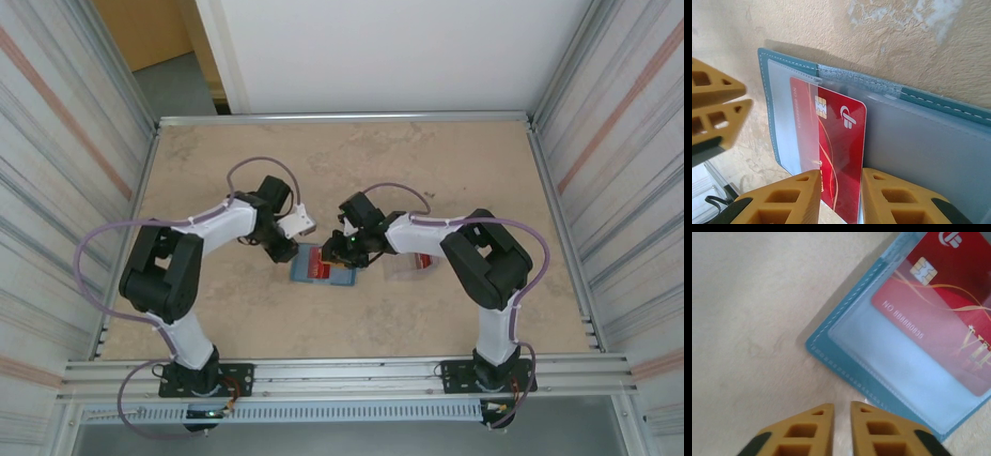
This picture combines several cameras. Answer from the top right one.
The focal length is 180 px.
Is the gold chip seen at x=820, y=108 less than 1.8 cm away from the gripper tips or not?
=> No
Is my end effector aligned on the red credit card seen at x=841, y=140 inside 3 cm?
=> Yes
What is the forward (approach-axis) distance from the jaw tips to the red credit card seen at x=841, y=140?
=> ~7 mm
